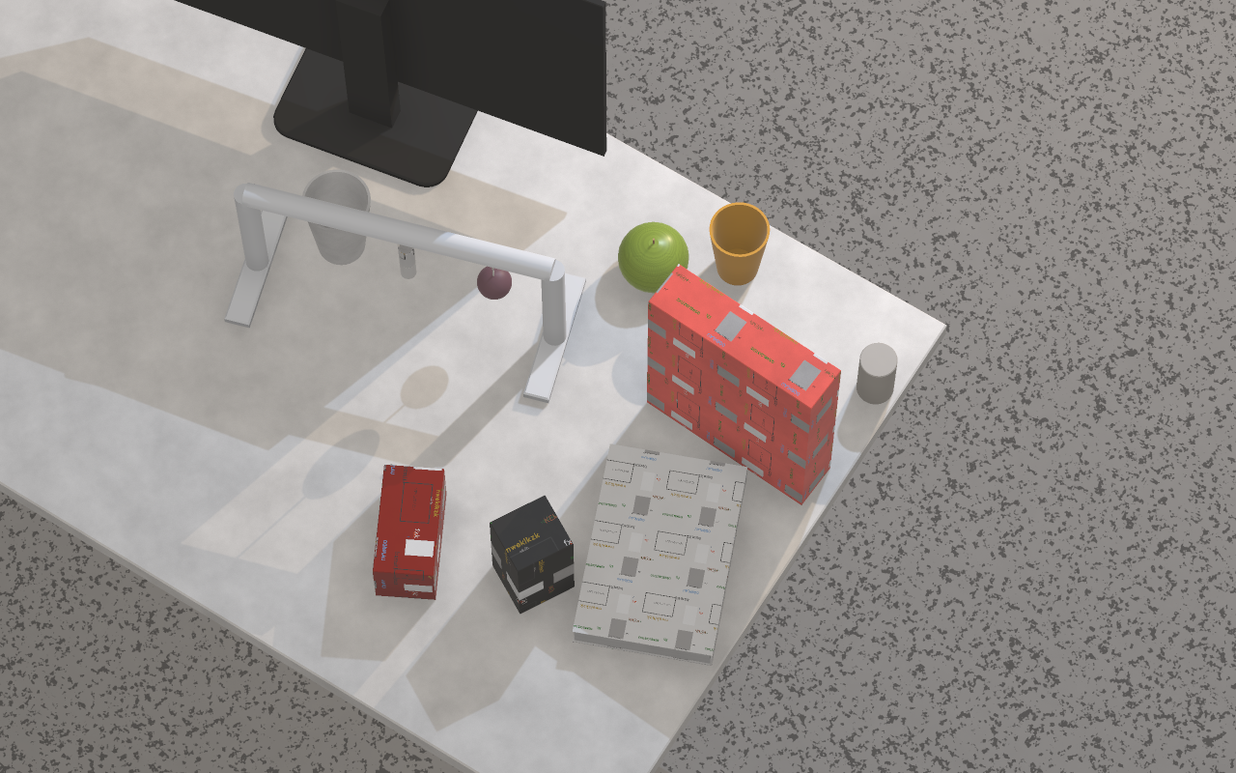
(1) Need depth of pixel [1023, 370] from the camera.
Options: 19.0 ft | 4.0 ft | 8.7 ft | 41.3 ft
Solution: 19.0 ft
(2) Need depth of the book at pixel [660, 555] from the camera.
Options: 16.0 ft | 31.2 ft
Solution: 16.0 ft
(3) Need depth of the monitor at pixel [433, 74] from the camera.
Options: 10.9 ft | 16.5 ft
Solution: 16.5 ft
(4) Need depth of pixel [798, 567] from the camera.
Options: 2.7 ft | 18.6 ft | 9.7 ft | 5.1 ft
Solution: 18.6 ft
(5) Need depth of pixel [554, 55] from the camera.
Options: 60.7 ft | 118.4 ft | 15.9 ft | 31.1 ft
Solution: 15.9 ft
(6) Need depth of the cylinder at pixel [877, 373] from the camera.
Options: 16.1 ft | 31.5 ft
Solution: 16.1 ft
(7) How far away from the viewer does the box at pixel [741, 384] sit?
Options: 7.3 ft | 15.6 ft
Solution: 15.6 ft
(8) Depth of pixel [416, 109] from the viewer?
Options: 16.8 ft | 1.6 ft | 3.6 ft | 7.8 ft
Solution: 16.8 ft
